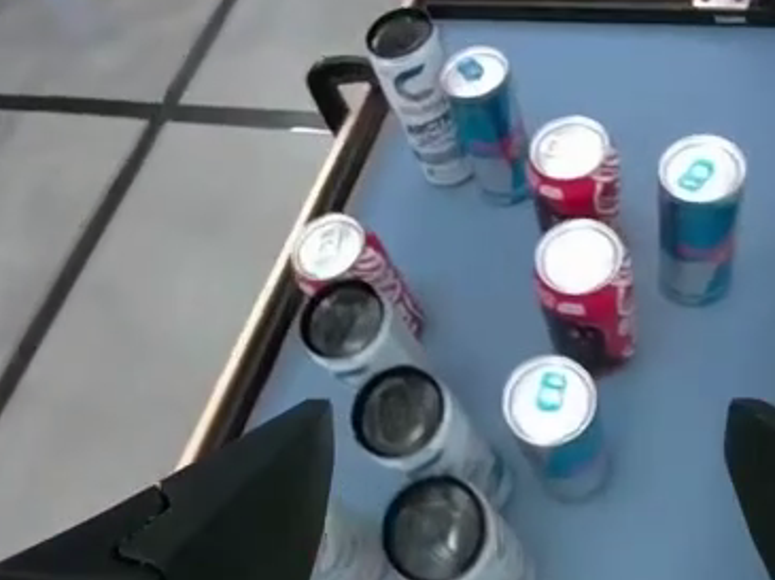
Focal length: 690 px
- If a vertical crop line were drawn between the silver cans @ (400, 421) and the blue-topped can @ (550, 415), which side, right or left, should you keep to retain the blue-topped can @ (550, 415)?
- right
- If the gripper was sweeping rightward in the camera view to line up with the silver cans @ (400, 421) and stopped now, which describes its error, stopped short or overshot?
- overshot
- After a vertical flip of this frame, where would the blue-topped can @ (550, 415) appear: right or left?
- right
